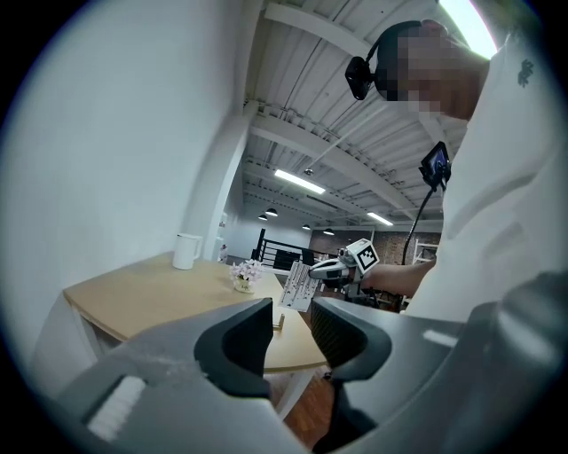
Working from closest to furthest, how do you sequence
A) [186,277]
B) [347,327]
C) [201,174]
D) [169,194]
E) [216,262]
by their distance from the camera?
[347,327] → [186,277] → [169,194] → [216,262] → [201,174]

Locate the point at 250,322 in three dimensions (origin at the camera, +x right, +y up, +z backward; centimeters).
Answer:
(-2.3, -6.1, -7.5)

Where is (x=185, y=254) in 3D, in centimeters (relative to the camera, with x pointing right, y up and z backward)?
(-68.0, -17.4, -76.7)

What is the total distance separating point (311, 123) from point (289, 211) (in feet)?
9.476

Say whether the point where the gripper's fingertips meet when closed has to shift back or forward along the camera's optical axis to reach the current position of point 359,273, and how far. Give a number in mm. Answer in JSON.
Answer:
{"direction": "forward", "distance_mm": 219}

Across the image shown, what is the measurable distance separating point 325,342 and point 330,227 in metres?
4.750

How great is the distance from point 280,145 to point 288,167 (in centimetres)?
73.6

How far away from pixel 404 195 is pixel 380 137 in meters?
2.007

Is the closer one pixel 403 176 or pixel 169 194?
pixel 169 194

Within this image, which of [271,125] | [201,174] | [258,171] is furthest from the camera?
[258,171]

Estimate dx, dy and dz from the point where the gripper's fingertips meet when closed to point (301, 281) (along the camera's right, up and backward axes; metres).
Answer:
(0.033, -0.096, -0.250)

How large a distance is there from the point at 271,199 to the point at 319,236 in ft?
6.656

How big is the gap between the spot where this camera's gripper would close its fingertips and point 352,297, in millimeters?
323

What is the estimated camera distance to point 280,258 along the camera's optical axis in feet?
14.409

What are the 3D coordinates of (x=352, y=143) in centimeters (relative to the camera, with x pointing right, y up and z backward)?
(113.7, 146.8, -195.4)

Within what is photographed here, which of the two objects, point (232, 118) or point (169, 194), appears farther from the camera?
point (232, 118)

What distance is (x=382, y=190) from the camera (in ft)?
8.153

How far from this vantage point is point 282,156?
9.317 feet

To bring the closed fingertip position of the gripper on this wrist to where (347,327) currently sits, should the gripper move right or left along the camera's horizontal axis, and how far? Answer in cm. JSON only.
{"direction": "right", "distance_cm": 2.6}

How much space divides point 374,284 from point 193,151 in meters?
1.522

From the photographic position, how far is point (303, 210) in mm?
4489

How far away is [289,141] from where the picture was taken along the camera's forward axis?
6.249 feet

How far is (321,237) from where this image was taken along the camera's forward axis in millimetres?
4485

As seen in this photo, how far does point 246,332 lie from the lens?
69 mm

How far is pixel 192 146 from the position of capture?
90.0cm

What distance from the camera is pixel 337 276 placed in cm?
33.8

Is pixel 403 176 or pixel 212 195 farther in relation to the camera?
pixel 403 176
